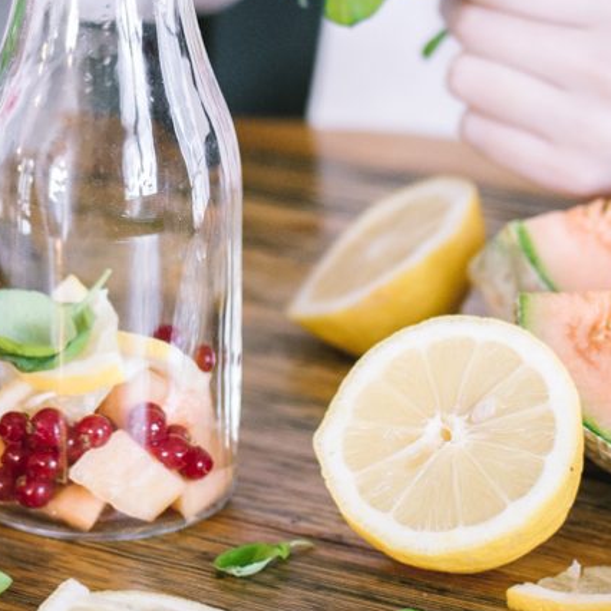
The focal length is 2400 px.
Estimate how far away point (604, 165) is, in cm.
77.5
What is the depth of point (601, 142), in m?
0.77
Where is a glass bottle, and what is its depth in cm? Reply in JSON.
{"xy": [99, 231], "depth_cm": 61.8}
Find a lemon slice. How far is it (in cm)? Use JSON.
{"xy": [455, 445], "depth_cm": 59.6}
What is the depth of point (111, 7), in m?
0.61
